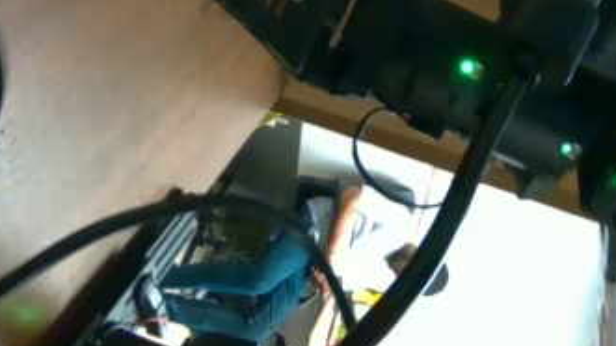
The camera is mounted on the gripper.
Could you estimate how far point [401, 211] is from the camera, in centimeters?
Roughly 253 cm from the viewpoint.

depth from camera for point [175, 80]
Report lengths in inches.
About 23 in from the camera.

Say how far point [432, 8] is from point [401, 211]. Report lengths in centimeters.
231 cm or so.

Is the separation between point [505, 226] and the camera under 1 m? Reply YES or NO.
NO

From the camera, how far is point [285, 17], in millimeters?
About 229 mm.

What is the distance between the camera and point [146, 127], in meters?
0.55 m from the camera.

